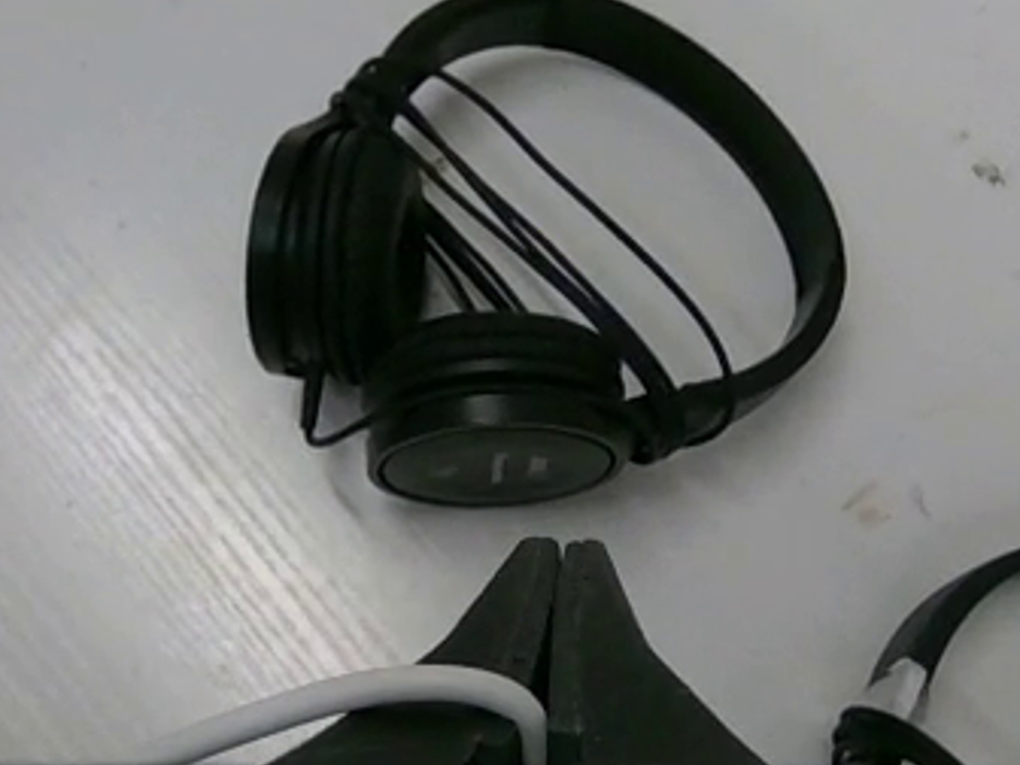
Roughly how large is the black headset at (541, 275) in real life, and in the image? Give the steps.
Actual size ~ 13.4 cm
Endpoints: (358, 73), (694, 445)
Size in pixels = sqrt((694 - 358)**2 + (445 - 73)**2) = 501 px
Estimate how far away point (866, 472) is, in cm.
35.8
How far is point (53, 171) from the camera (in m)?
0.350
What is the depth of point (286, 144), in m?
0.297
